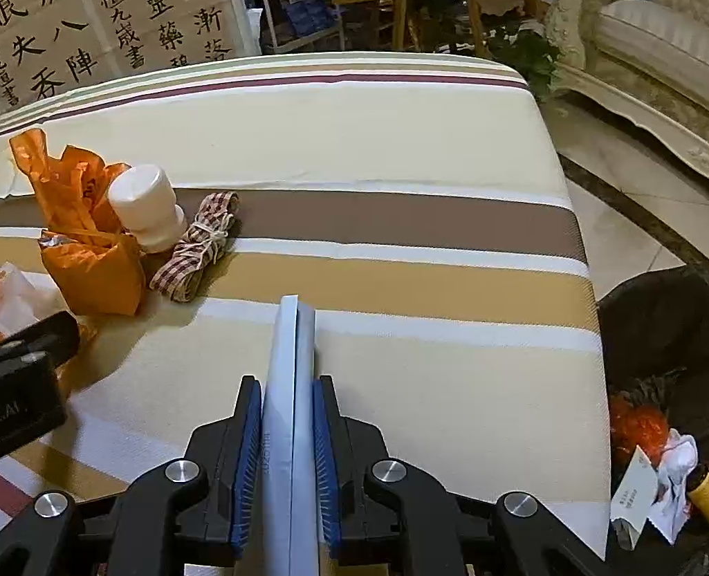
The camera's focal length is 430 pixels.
Input: How much farther away does the spot at pixel 296,232 sit than the flat white pouch @ 287,434?
Output: 2.7 in
Input: How much farther away does the spot at pixel 512,292 sit than the spot at pixel 214,435?
Output: 2.2 in
Input: How much farther away does the spot at pixel 627,218 sit than the spot at pixel 482,348?
Output: 34.7 in
